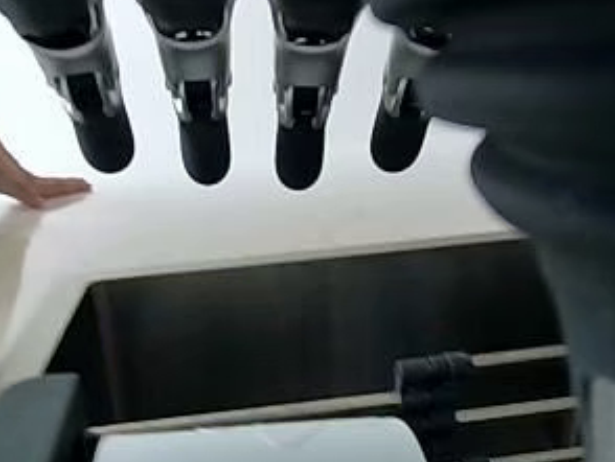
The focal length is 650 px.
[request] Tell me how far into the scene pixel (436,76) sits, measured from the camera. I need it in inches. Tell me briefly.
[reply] The camera sees pixel (436,76) at a depth of 2.7 in.
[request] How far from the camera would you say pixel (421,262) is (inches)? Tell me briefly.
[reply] Pixel (421,262) appears at a camera distance of 17.7 in.
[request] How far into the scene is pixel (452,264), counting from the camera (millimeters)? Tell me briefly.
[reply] The camera is separated from pixel (452,264) by 448 mm.
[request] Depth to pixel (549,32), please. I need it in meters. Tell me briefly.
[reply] The camera sees pixel (549,32) at a depth of 0.057 m.
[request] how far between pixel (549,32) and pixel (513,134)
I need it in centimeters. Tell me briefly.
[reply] As the crow flies, pixel (549,32) to pixel (513,134) is 1.0 cm.
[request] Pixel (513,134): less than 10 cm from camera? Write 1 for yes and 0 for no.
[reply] 1
